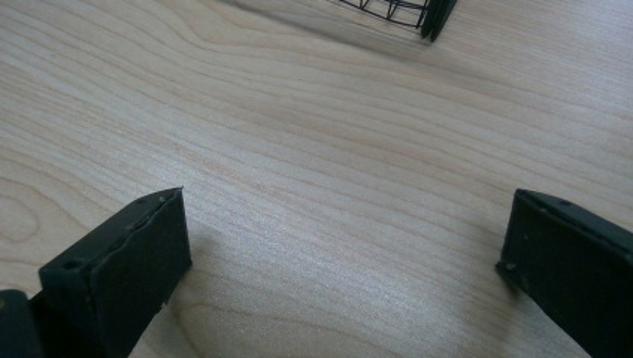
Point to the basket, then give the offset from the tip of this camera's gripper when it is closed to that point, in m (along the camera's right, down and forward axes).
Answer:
(417, 15), offset (0.036, -0.079, 0.031)

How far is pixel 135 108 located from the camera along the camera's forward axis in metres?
0.121

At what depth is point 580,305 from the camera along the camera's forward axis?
64 mm

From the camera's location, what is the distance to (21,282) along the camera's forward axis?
0.092 meters

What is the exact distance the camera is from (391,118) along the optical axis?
0.390ft

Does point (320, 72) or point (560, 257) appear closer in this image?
point (560, 257)

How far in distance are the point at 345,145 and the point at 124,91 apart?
8.7cm

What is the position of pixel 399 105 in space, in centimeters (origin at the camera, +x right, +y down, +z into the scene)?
(3.1, -2.8, 12.2)

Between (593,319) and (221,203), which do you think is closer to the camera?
(593,319)

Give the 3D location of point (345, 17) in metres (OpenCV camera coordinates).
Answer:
(0.013, -0.072, 0.143)

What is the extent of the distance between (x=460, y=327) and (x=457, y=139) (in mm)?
62

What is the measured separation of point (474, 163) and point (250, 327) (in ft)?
0.289

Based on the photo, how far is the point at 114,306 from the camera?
57 mm

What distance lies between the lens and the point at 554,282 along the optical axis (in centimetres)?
6.9

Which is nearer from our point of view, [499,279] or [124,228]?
[124,228]

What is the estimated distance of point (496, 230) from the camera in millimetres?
100

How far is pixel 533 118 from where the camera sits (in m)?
0.119
